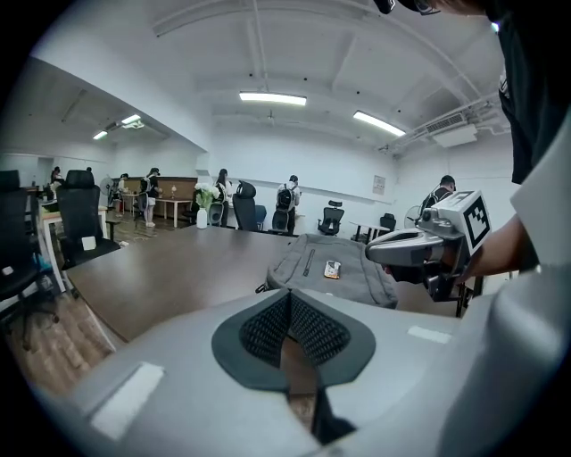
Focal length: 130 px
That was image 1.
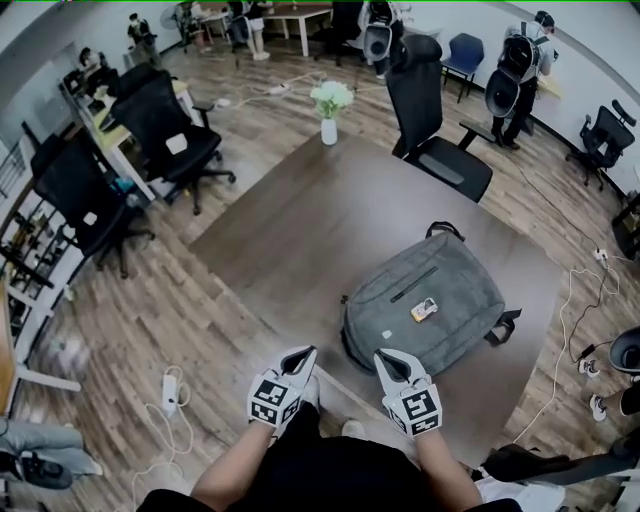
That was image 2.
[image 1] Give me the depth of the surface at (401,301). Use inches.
10.9 inches

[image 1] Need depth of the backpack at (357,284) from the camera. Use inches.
12.1 inches

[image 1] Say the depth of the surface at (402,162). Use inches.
124.4 inches

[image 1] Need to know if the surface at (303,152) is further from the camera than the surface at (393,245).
Yes

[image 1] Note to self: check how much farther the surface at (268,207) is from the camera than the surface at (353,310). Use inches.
135.0 inches

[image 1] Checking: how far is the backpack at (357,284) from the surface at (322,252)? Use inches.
6.7 inches

